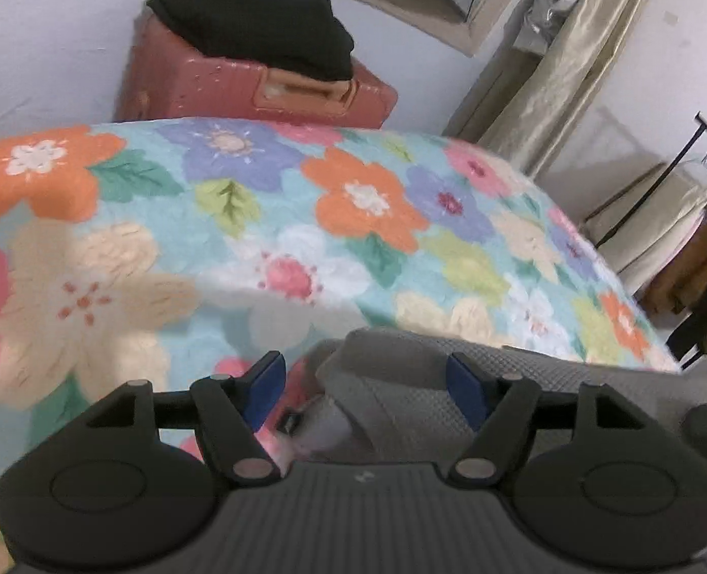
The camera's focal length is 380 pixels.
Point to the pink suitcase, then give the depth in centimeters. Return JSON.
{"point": [205, 84], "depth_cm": 38.9}
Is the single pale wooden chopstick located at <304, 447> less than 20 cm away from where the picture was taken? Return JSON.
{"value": null}
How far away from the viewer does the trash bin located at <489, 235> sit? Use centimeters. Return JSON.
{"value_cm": null}
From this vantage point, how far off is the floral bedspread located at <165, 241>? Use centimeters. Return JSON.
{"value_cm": 27.3}
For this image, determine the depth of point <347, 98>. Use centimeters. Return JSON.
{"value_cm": 56.4}
